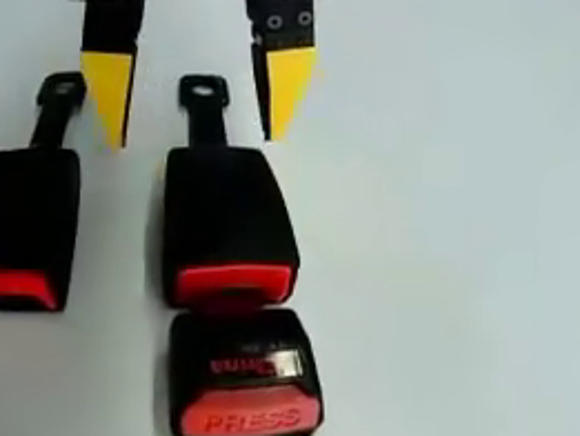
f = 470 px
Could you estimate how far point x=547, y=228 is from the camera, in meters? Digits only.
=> 0.281
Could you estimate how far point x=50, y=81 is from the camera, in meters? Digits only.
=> 0.256
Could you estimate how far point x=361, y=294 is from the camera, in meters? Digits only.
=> 0.217
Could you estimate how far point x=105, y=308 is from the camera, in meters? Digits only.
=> 0.181
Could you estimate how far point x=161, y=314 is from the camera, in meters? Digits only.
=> 0.185
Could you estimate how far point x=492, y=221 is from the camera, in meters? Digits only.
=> 0.270
